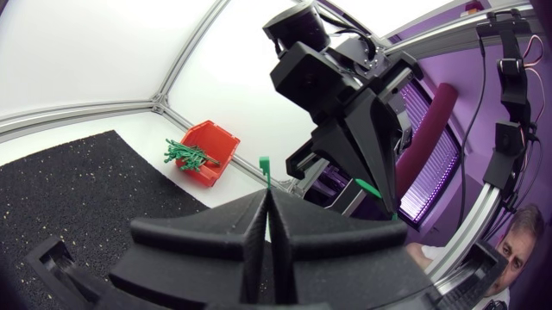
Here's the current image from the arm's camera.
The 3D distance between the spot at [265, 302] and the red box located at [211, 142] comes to 0.546 meters.
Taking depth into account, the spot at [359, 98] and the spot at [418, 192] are 3.640 meters apart.
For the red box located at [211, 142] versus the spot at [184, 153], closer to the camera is the spot at [184, 153].
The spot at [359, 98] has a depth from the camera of 0.143 meters.
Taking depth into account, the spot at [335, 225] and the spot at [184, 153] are 0.441 meters apart.
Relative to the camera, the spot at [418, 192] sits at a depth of 2.572 meters.
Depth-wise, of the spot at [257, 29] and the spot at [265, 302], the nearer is the spot at [265, 302].
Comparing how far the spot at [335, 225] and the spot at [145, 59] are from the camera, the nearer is the spot at [335, 225].
